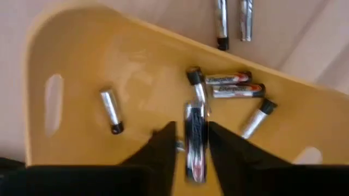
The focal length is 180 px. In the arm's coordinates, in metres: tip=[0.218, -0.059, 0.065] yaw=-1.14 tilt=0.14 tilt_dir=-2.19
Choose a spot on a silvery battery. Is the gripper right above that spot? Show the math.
Silvery battery: at (195, 136)
Going straight down, the gripper lands at: (192, 130)
Gap right in the picture ≈ 0.000 m
Gap up in the picture ≈ 0.002 m
Picture right, in the arm's axes = (cos(yaw), sin(yaw)) = (cos(-1.14), sin(-1.14)) = (0.418, -0.909)
Picture up, in the arm's axes = (-sin(yaw), cos(yaw)) = (0.909, 0.418)
Move = gap right × picture right + gap up × picture up = 0.000 × (0.418, -0.909) + 0.002 × (0.909, 0.418) = (0.002, 0.001) m
Target = tip + move = (0.218, -0.059) + (0.002, 0.001) = (0.220, -0.058) m
Distance to move = √(0.002² + 0.001²) = 0.002 m
Lined up (within 0.02 m)? 0.002 < 0.02, so yes
